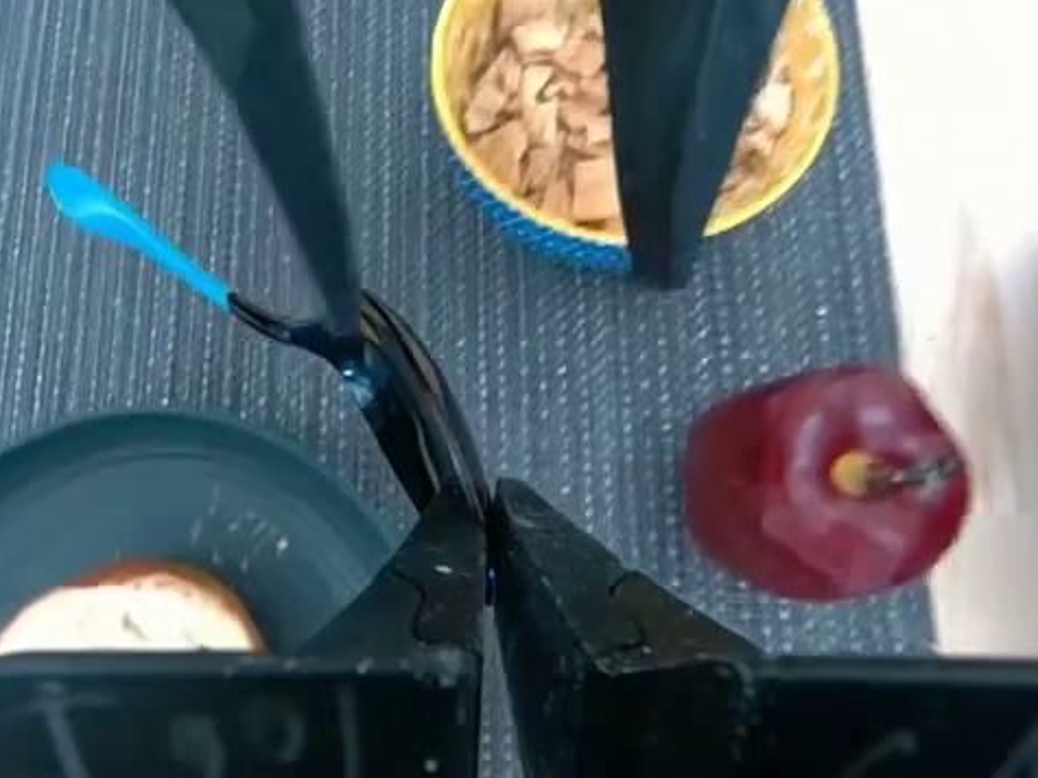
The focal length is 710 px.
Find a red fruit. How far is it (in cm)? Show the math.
Pixel: (822, 457)
Endpoints: (802, 374), (846, 596)
Size in pixels = sqrt((846 - 802)**2 + (596 - 374)**2) = 226 px
Physical size ~ 5.6 cm
Distance from the camera = focal length * physical size / size in pixels = 710 * 5.6 / 226 = 17.6 cm
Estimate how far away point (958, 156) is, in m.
0.263
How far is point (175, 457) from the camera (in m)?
0.242
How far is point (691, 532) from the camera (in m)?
0.230
